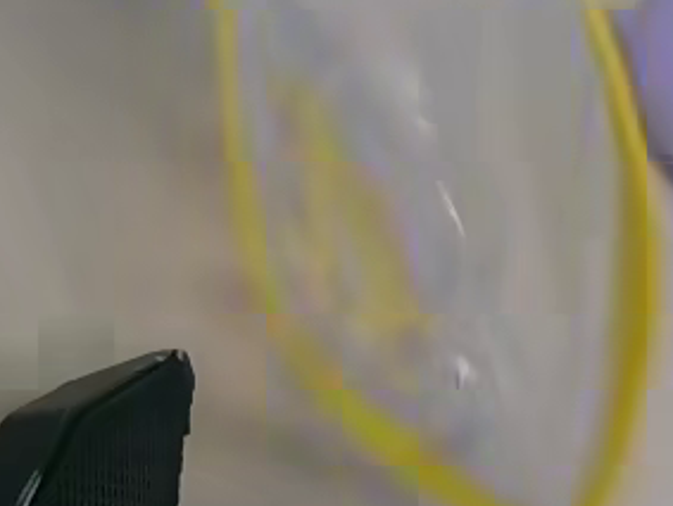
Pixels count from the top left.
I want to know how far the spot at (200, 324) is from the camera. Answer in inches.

Approximately 7.5in.

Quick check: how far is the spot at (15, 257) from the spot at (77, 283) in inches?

Approximately 0.5in.

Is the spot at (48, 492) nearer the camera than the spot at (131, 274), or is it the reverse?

The spot at (48, 492).

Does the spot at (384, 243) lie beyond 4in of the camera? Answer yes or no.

Yes.

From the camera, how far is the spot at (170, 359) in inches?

Approximately 4.0in.

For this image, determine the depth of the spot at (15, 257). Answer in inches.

Approximately 6.6in.

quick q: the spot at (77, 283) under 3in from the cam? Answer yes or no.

No.

